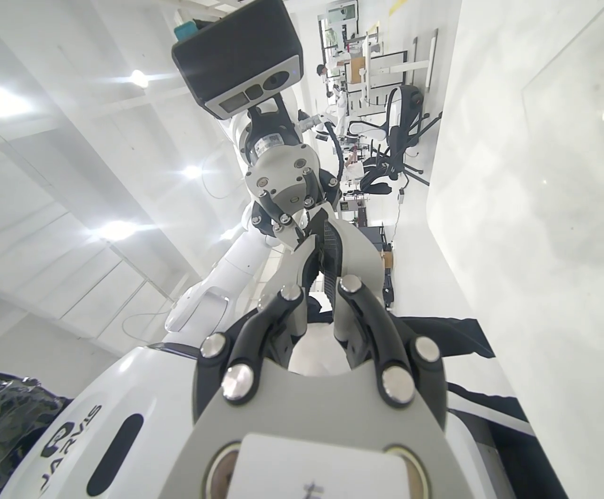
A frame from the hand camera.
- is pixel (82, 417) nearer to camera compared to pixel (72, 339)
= Yep.
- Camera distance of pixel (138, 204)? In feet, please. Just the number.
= 13
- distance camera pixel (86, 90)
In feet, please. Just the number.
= 11
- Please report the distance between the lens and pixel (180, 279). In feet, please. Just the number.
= 15
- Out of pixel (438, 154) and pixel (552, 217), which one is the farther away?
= pixel (438, 154)
